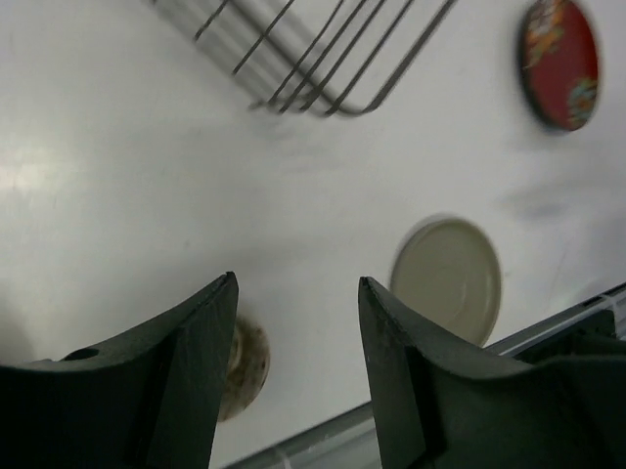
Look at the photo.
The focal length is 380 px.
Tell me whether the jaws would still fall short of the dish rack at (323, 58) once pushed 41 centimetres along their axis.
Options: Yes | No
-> No
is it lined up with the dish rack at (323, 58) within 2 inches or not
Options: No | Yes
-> Yes
